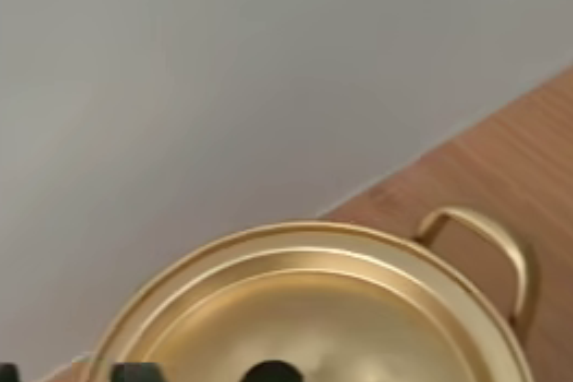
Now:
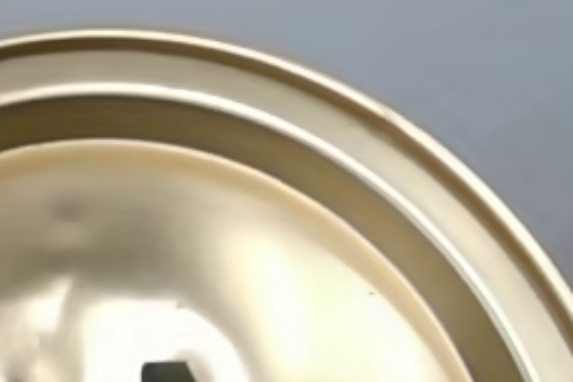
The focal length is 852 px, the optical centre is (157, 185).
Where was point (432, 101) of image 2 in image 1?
out of view
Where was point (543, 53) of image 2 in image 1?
out of view
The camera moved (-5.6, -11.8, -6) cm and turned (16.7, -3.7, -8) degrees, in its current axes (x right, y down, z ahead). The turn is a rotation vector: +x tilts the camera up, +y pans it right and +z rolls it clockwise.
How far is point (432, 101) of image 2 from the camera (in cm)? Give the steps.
Match in image 1: out of view, so can't triangulate
Depth by eye ≈ 29.3 cm
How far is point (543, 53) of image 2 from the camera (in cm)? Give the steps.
Match in image 1: out of view, so can't triangulate
Depth by eye ≈ 29.8 cm
